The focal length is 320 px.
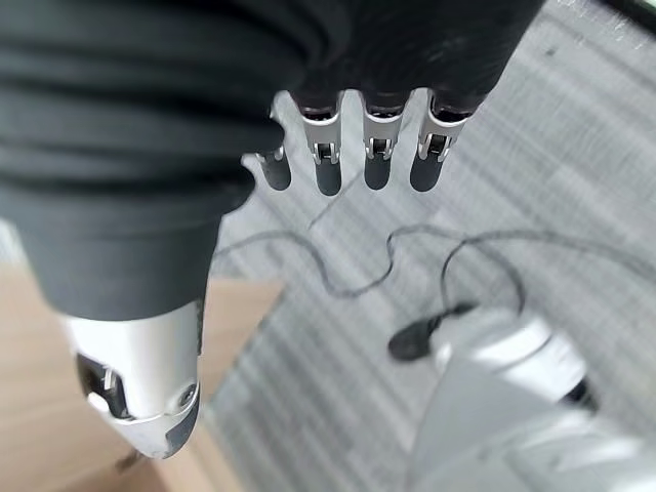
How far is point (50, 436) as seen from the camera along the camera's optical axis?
0.436 metres

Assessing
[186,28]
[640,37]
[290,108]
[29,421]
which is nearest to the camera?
[186,28]

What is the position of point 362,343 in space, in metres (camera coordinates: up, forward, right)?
(-0.163, 0.646, 0.103)

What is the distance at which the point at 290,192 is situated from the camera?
724 millimetres

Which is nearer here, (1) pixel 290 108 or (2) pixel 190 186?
(2) pixel 190 186

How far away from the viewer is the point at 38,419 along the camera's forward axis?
15.68 inches

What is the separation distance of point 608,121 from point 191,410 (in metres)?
0.707

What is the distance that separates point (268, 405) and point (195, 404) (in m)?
0.719

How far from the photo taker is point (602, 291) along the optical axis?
0.501 m

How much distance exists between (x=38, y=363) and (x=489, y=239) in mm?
656

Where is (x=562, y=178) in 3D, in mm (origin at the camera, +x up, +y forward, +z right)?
(136, 527, 410)

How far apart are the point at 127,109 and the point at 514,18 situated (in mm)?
73

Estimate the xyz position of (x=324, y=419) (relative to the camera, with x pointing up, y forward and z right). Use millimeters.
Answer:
(-327, 673, 28)

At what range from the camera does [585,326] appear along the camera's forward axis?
506 mm

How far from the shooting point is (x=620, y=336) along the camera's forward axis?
48.9cm

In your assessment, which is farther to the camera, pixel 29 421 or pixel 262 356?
pixel 262 356

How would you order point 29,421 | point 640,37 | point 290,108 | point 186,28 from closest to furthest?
point 186,28 < point 29,421 < point 640,37 < point 290,108

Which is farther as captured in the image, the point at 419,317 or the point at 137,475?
the point at 137,475

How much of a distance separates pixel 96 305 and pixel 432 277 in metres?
0.606

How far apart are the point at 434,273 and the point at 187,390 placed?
589 millimetres

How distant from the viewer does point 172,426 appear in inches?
2.63

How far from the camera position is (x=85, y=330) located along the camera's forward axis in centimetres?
5.2

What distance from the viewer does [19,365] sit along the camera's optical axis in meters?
0.328
